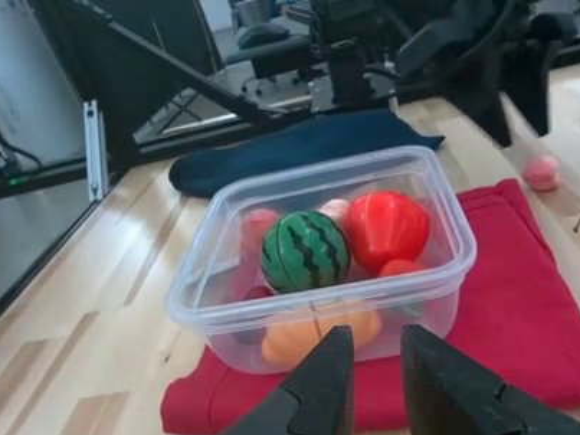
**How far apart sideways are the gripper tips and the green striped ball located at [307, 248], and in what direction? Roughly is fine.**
3 cm to the left

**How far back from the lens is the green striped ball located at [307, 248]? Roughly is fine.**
30 cm

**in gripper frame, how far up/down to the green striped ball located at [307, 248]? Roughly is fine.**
4 cm down

